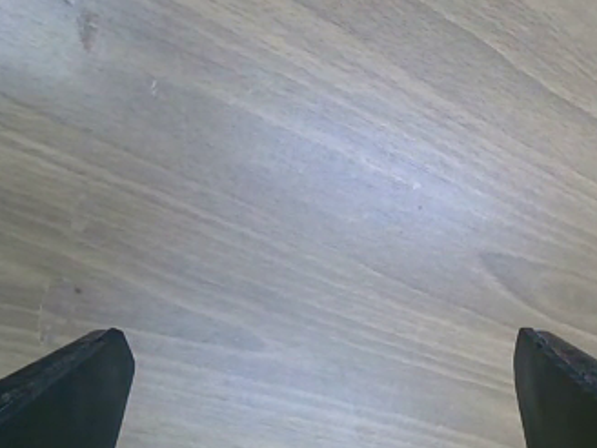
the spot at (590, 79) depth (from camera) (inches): 12.5
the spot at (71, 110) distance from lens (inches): 9.4
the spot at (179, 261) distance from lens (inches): 10.2
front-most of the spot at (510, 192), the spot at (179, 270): spot at (179, 270)
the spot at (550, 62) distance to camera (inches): 12.1
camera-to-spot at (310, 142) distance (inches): 10.7
